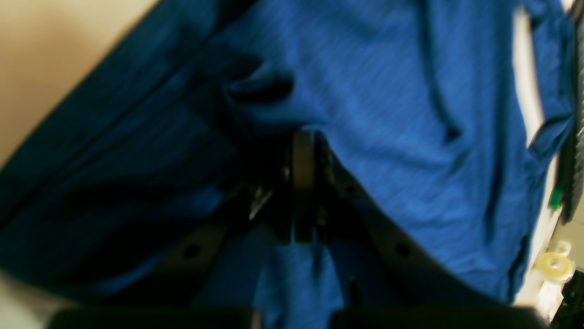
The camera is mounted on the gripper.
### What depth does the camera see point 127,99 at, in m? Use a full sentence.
In camera coordinates, point 127,99 has a depth of 0.093m.

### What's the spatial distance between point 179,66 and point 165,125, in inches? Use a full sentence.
A string stretched from point 179,66 to point 165,125 would measure 0.9in.

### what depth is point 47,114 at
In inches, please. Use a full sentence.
The z-distance from the camera to point 47,114 is 3.2in.

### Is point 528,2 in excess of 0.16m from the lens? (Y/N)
Y

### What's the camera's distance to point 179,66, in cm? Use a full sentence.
The range from the camera to point 179,66 is 10.0cm.

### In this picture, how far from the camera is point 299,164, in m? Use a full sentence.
The camera sees point 299,164 at a depth of 0.101m.

